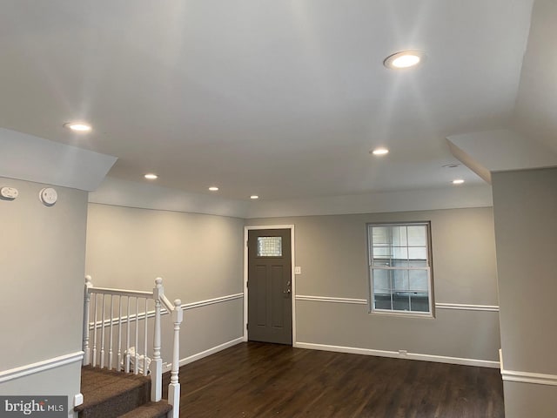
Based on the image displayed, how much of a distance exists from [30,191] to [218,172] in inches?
67.4

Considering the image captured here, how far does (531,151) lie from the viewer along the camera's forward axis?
8.43ft

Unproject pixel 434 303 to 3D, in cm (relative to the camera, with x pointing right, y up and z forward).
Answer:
(229, -138, 545)

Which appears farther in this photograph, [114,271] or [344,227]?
[344,227]

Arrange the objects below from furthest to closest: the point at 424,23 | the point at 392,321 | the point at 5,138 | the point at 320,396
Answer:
the point at 392,321
the point at 320,396
the point at 5,138
the point at 424,23

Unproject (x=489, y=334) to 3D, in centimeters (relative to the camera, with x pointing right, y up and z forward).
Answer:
(290, -173, 512)

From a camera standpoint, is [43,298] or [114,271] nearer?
[43,298]

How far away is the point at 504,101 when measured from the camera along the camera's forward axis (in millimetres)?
2043

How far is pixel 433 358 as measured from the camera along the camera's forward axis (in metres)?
5.37

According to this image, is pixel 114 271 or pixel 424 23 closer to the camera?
pixel 424 23

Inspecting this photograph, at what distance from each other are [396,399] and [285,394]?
1.22 m

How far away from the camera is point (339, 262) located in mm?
6109

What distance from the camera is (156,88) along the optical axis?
1840 mm

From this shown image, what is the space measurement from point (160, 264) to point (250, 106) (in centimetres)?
348

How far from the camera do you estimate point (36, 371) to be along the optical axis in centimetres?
270

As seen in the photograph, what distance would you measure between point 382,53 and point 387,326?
5.00 metres

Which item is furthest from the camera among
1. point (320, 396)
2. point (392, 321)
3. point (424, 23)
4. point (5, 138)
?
point (392, 321)

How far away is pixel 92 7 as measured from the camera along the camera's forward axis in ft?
3.95

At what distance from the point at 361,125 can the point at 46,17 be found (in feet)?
5.85

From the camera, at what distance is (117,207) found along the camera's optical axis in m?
4.43

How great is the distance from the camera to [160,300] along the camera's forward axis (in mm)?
3365

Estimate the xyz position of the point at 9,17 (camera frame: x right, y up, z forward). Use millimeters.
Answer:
(-905, 642, 1251)

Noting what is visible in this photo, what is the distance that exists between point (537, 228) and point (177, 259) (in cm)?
425
